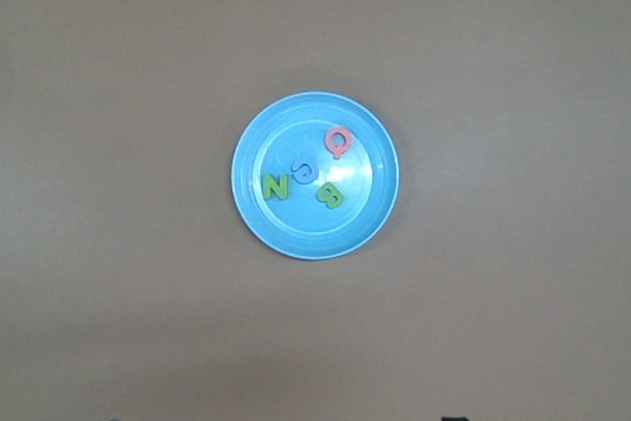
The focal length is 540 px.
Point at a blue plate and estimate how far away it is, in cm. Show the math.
Location: (315, 160)
Edges: (232, 176), (398, 176)
Apparent size = 398 - 232 = 166 px
True size ≈ 19.6 cm
Depth = focal length · true size / apparent size = 540 · 19.6 / 166 = 63.8 cm
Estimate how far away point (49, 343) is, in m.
0.68
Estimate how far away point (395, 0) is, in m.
0.66
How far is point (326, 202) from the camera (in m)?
0.66
